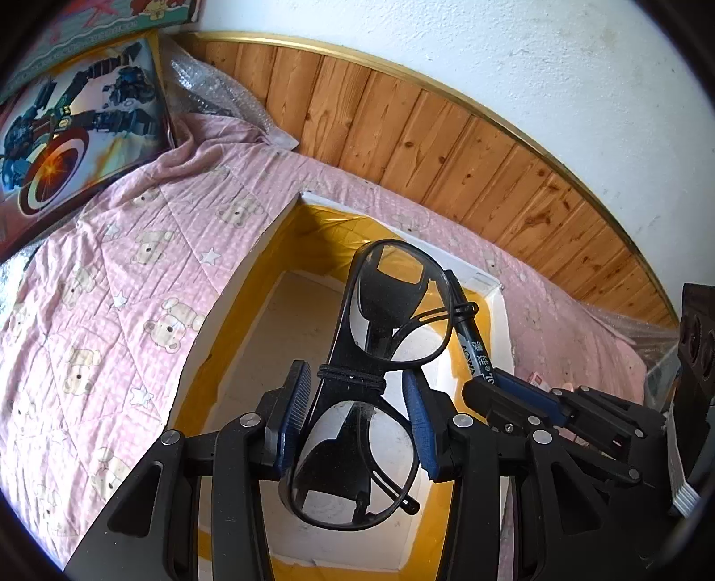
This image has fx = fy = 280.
Quick one: depth of the white foam box seen at (250, 263)? Round it. Say it as you would aloud.
Answer:
Nineteen centimetres
Depth check: which is nearer the camera, the spot at (541, 161) or the spot at (295, 413)?
Answer:
The spot at (295, 413)
Quick one: depth of the spot at (533, 272)? Round it. Say it as you would aloud.
Answer:
Fifty-one centimetres
how about the spot at (556, 286), is it farther than 39 centimetres from the camera
Reply YES or NO.
Answer:
YES
The spot at (360, 127) vs the spot at (256, 212): is the first one farther from the camera? Reply YES or NO.
Answer:
YES
